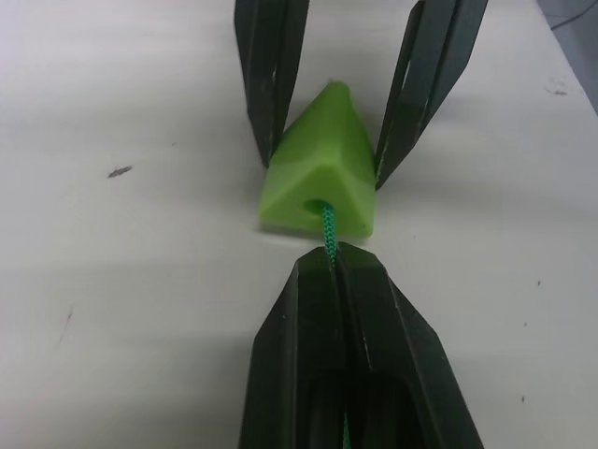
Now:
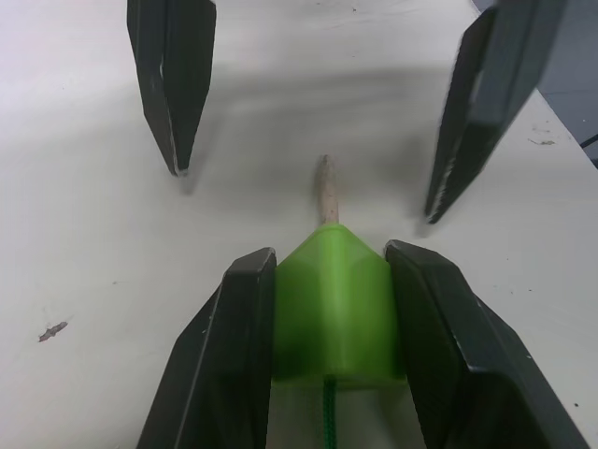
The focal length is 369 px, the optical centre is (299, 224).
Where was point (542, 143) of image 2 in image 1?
[556, 93]
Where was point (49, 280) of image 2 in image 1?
[119, 135]
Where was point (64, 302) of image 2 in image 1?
[130, 153]
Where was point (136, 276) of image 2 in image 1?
[193, 141]
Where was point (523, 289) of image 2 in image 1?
[516, 197]
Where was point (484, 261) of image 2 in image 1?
[487, 172]
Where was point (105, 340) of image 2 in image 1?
[162, 183]
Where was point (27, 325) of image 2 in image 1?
[98, 165]
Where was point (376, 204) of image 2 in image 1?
hidden
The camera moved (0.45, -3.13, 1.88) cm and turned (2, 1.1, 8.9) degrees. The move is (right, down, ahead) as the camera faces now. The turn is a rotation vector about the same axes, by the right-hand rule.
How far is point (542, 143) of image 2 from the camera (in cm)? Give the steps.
In image 1: (556, 93)
Lens distortion: small
Corrected for the turn = (556, 93) rotated by (-2, -1.1, -8.9) degrees = (521, 72)
Shift in y = 72 − 143 = -71 px
Pixels from centre = 72 − 224 = -152 px
Depth = (focal length × move down − pixels from centre × move ahead) / shift = (369 × (-3.13) − (-152) × 1.88) / (-71) = (-1154.97 − (-285.76)) / (-71) = -869.21 / (-71) = 12.2 cm
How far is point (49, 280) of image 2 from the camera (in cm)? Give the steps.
In image 1: (119, 135)
Lens distortion: small
Corrected for the turn = (119, 135) rotated by (-2, -1.1, -8.9) degrees = (101, 177)
Shift in y = 177 − 280 = -103 px
Pixels from centre = 177 − 224 = -47 px
Depth = (focal length × move down − pixels from centre × move ahead) / shift = (369 × (-3.13) − (-47) × 1.88) / (-103) = (-1154.97 − (-88.36)) / (-103) = -1066.61 / (-103) = 10.4 cm
